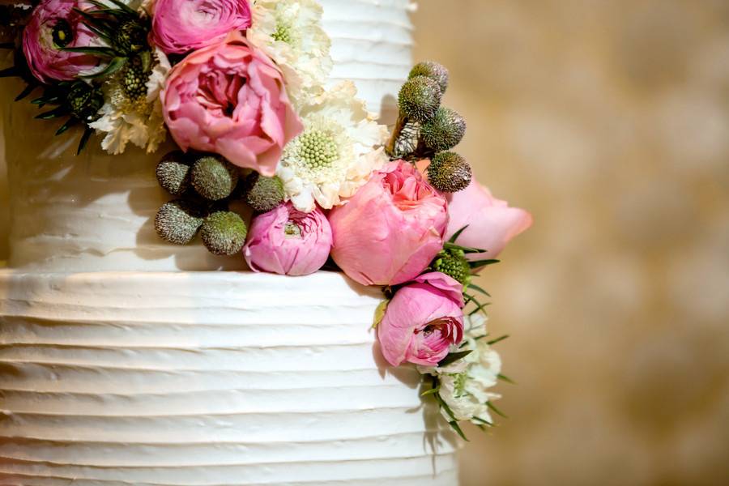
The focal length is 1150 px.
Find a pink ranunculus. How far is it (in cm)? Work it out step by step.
Position in the image: (230, 104)
Opposite edges: (178, 64), (283, 145)
Span in pixels = √((283 - 178)² + (145 - 64)²) = 133 px
True span ≈ 4.6 cm
Depth = focal length · true span / span in pixels = 1150 · 4.6 / 133 = 39.8 cm
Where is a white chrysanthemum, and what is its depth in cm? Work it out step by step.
Position in the image: (332, 151)
Opposite edges: (300, 209), (355, 87)
Span in pixels = √((355 - 300)² + (209 - 87)²) = 134 px
True span ≈ 5.0 cm
Depth = focal length · true span / span in pixels = 1150 · 5.0 / 134 = 42.9 cm
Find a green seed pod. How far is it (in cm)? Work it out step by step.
Position in the image: (178, 222)
Opposite edges: (155, 228), (203, 215)
Span in pixels = √((203 - 155)² + (228 - 215)²) = 50 px
True span ≈ 1.8 cm
Depth = focal length · true span / span in pixels = 1150 · 1.8 / 50 = 41.4 cm
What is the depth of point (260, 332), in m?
0.418
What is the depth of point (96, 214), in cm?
43.5
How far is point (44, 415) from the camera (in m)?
0.426
